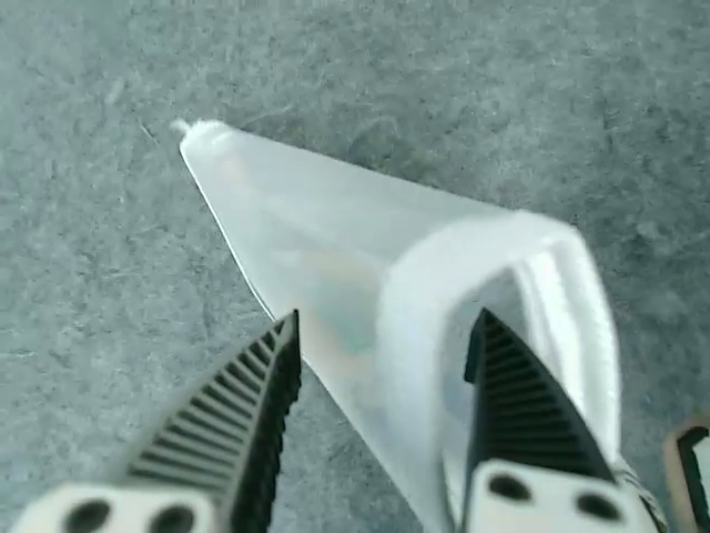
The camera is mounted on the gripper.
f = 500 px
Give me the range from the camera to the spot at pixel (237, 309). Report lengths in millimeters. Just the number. 316
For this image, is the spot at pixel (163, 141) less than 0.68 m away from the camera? yes
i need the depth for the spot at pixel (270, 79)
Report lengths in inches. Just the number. 13.9
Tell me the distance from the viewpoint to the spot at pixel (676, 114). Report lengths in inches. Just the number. 12.4
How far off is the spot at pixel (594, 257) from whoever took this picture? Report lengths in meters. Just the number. 0.300
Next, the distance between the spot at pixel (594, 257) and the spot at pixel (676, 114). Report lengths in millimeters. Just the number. 108
